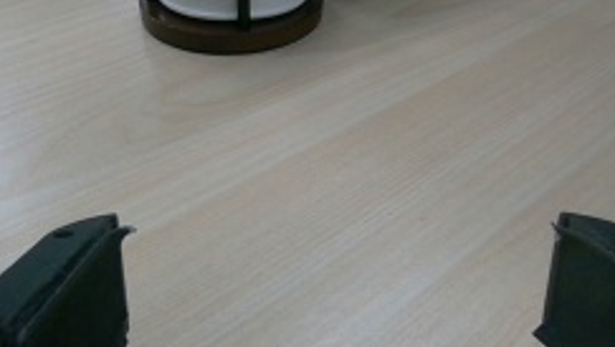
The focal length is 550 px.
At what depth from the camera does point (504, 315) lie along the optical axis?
0.174 metres

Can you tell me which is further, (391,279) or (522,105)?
(522,105)

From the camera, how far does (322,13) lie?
326 millimetres

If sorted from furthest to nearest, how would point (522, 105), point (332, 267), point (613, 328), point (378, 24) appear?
point (378, 24) > point (522, 105) > point (332, 267) > point (613, 328)

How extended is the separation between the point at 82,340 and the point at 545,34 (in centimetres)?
32.4

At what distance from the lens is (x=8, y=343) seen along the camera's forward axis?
0.199 feet

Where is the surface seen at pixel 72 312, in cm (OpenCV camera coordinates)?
(-3.3, 1.9, 7.4)

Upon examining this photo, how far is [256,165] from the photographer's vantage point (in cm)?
22.6

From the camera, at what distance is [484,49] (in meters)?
0.313

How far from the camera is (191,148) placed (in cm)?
23.4

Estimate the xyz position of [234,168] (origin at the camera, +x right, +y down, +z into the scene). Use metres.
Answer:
(-0.030, -0.002, 0.225)

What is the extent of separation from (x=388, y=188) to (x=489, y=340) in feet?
0.239

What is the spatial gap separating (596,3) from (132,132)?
30.7cm

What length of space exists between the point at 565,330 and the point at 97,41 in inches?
11.16

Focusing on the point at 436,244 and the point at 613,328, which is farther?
the point at 436,244

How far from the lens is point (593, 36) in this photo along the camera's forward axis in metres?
0.330

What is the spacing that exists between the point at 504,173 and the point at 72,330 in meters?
0.193

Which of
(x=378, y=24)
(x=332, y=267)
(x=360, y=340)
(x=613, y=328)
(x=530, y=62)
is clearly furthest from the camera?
(x=378, y=24)

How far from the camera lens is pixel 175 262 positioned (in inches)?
7.28

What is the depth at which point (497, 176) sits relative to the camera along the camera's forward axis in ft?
0.747

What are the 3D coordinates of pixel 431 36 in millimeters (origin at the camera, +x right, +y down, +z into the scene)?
(71, -78, 321)

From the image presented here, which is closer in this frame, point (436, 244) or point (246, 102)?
point (436, 244)

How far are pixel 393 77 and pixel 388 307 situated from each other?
0.477ft
